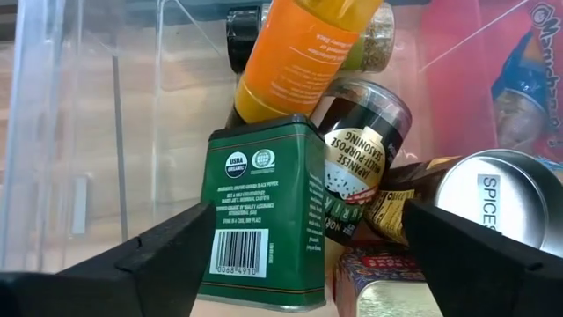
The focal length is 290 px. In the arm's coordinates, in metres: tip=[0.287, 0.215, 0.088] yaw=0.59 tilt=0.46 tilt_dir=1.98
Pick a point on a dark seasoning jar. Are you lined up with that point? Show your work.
Dark seasoning jar: pixel (363, 144)
Where the gripper would land: (286, 201)
Gap right in the picture: about 0.033 m
Gap up in the picture: about 0.031 m
Picture right, in the arm's axes = (cos(yaw), sin(yaw)) = (cos(0.59), sin(0.59)) = (0.831, 0.556)
Picture up, in the arm's axes = (-sin(yaw), cos(yaw)) = (-0.556, 0.831)
Move = gap right * picture right + gap up * picture up = 0.033 * (0.831, 0.556) + 0.031 * (-0.556, 0.831) = (0.010, 0.044) m
Goal = tip + move = (0.287, 0.215) + (0.010, 0.044) = (0.297, 0.259) m
Distance to move = sqrt(0.010^2 + 0.044^2) = 0.045 m
Lined up (within 0.02 m)? 0.045 >= 0.02, so no
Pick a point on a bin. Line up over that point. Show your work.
Bin: pixel (78, 151)
Where the gripper would land: (286, 201)
Gap right in the picture: about -0.149 m
Gap up in the picture: about 0.037 m
Picture right, in the arm's axes = (cos(yaw), sin(yaw)) = (cos(0.59), sin(0.59)) = (0.831, 0.556)
Picture up, in the arm's axes = (-sin(yaw), cos(yaw)) = (-0.556, 0.831)
Move = gap right * picture right + gap up * picture up = -0.149 * (0.831, 0.556) + 0.037 * (-0.556, 0.831) = (-0.144, -0.052) m
Goal = tip + move = (0.287, 0.215) + (-0.144, -0.052) = (0.143, 0.163) m
Distance to move = sqrt((-0.144)^2 + (-0.052)^2) = 0.153 m
Lined up already (within 0.02 m)? 0.153 >= 0.02, so no
